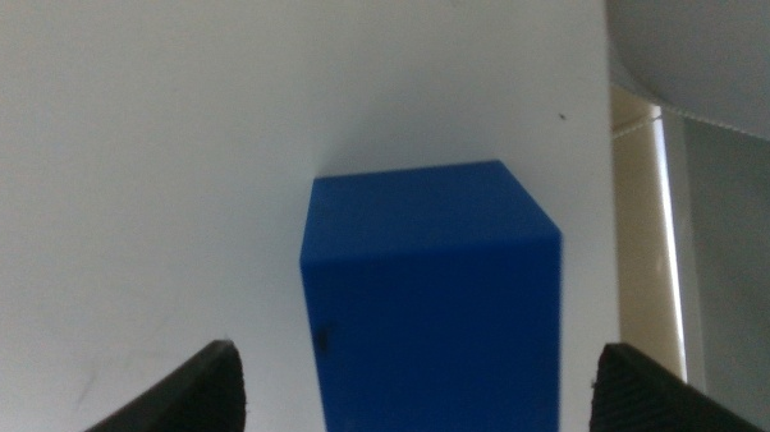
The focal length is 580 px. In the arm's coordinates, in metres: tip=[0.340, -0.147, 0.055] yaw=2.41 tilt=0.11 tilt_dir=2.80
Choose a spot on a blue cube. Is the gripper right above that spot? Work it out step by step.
Blue cube: at (426, 300)
Where the gripper would land: (416, 388)
Error right in the picture ≈ 0.002 m
Error up in the picture ≈ 0.020 m
Picture right, in the arm's axes = (cos(yaw), sin(yaw)) = (cos(2.41), sin(2.41)) = (-0.744, 0.668)
Picture up, in the arm's axes = (-sin(yaw), cos(yaw)) = (-0.668, -0.744)
Move = error right × picture right + error up × picture up = 0.002 × (-0.744, 0.668) + 0.020 × (-0.668, -0.744) = (-0.015, -0.014) m
Goal = tip + move = (0.340, -0.147) + (-0.015, -0.014) = (0.325, -0.161) m
Distance to move = √((-0.015)² + (-0.014)²) = 0.021 m
Lined up (within 0.02 m)? 0.021 ≥ 0.02, so no
